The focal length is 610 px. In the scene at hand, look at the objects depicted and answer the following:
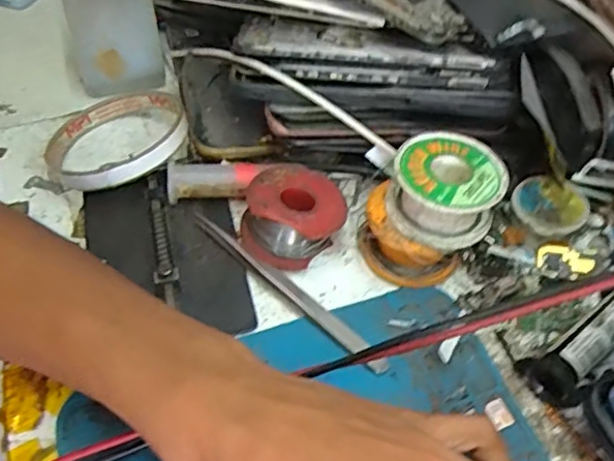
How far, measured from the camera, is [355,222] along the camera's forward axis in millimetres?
348

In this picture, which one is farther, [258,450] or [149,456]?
[149,456]

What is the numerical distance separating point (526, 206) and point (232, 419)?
201mm

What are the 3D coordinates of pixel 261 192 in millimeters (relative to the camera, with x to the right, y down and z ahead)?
(-24, -19, 313)

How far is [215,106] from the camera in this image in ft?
1.209

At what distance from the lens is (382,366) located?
11.25 inches

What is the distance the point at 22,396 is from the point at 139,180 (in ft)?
0.404

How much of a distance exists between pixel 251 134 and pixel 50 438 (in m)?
0.196

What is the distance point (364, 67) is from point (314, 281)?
0.122 m

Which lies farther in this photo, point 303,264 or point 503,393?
point 303,264

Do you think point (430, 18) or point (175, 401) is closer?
point (175, 401)

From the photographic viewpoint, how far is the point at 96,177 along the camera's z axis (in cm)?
32.4

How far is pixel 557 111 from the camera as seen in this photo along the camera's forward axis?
1.202 feet

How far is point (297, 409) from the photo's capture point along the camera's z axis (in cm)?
21.5

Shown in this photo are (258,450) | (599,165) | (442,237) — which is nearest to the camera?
(258,450)

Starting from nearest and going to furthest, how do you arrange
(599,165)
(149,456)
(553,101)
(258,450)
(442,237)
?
(258,450) < (149,456) < (442,237) < (599,165) < (553,101)

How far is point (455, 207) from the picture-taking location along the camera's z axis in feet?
0.916

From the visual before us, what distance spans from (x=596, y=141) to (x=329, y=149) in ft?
0.475

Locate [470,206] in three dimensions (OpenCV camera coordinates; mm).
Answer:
(75, -11, 280)

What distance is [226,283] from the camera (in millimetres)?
313

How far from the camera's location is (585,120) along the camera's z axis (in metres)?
0.319

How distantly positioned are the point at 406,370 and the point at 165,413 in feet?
0.393

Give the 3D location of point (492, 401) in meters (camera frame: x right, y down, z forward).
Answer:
(0.085, 0.079, 0.279)
